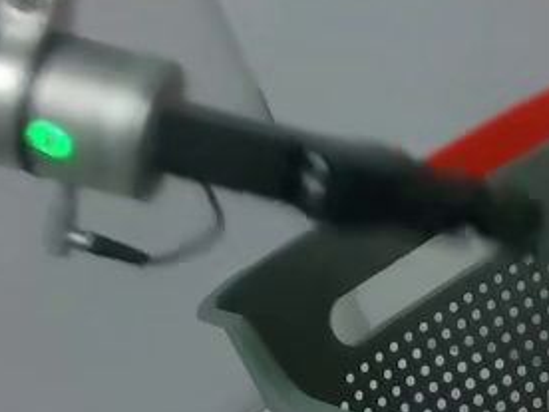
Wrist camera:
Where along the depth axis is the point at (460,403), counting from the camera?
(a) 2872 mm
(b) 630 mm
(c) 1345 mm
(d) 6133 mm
b
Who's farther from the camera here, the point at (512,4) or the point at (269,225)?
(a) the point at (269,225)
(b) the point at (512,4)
a
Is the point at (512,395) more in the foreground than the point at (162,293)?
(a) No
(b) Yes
b
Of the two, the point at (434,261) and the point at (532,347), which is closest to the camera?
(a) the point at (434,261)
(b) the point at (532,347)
b
